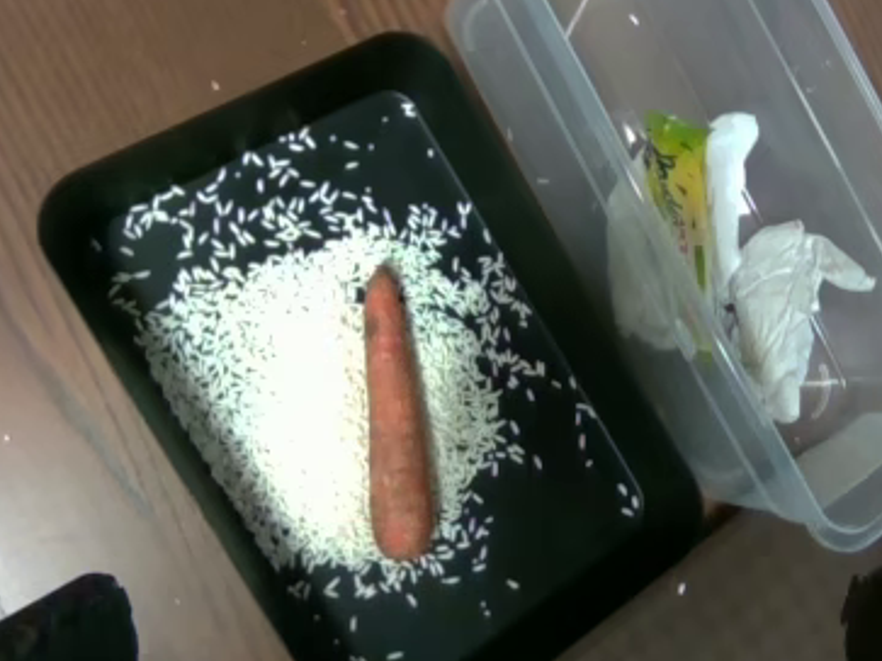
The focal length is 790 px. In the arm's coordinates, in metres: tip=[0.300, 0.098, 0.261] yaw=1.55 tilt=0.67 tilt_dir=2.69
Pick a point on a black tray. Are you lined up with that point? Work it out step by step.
Black tray: at (584, 547)
Going straight down, the gripper lands at: (290, 491)
Offset right in the picture ≈ 0.141 m
Offset up in the picture ≈ -0.028 m
Picture right, in the arm's axes = (cos(yaw), sin(yaw)) = (cos(1.55), sin(1.55)) = (0.021, 1.000)
Picture up, in the arm's axes = (-sin(yaw), cos(yaw)) = (-1.000, 0.021)
Move = offset right × picture right + offset up × picture up = 0.141 × (0.021, 1.000) + (-0.028) × (-1.000, 0.021) = (0.031, 0.140) m
Goal = tip + move = (0.300, 0.098) + (0.031, 0.140) = (0.331, 0.238) m
Distance to move = √(0.031² + 0.140²) = 0.143 m
Lined up (within 0.02 m)? 0.143 ≥ 0.02, so no
